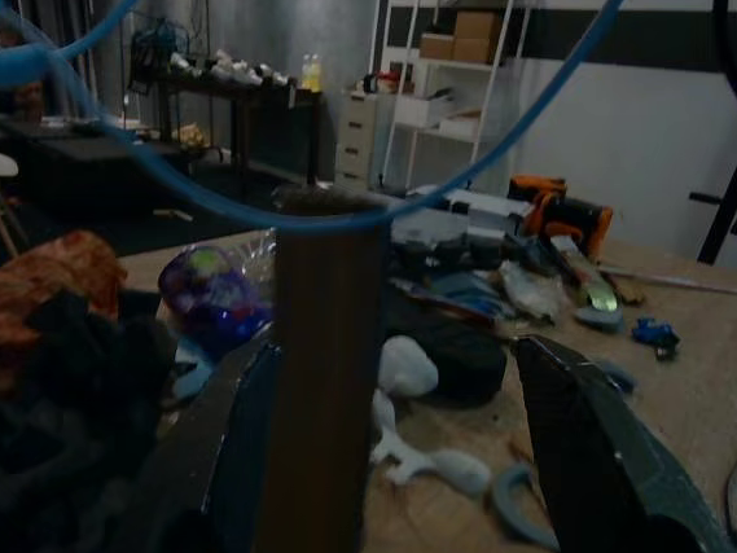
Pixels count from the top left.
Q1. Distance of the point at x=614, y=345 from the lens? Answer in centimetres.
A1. 54.9 centimetres

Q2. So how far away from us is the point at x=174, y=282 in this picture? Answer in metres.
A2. 0.428 metres

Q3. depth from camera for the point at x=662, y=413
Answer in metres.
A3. 0.441 metres

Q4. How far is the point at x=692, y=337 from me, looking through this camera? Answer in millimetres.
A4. 585 millimetres

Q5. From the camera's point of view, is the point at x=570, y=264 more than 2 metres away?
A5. No

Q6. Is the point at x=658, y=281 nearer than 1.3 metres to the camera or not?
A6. Yes

